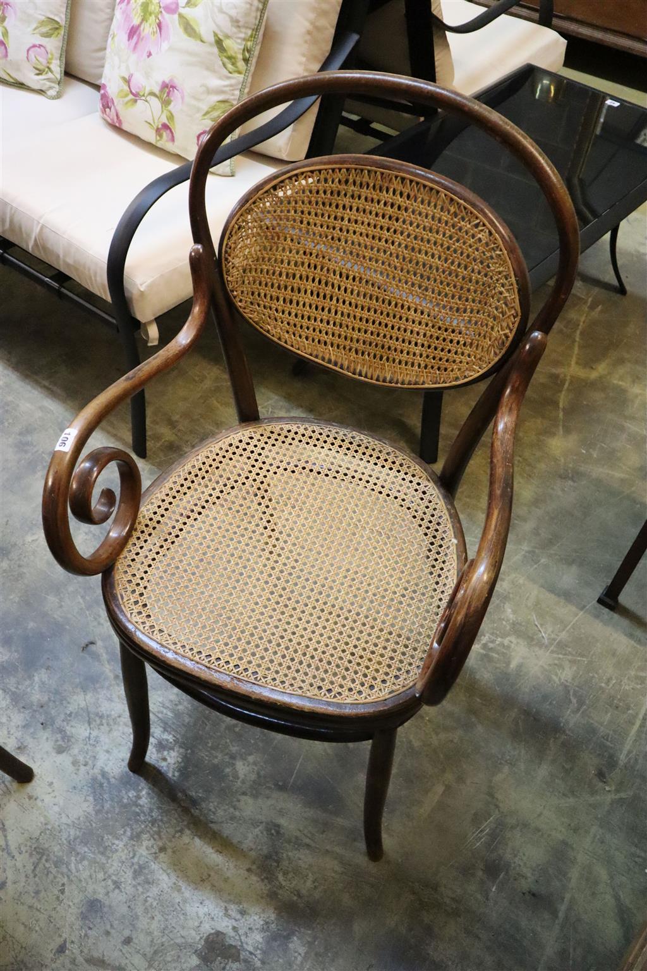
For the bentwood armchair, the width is 0.50 meters.
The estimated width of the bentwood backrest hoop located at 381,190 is 0.46 meters.
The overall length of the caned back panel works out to 0.38 meters.
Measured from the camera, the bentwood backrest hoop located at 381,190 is 1.27 meters away.
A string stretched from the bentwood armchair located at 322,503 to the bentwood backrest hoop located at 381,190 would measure 0.39 meters.
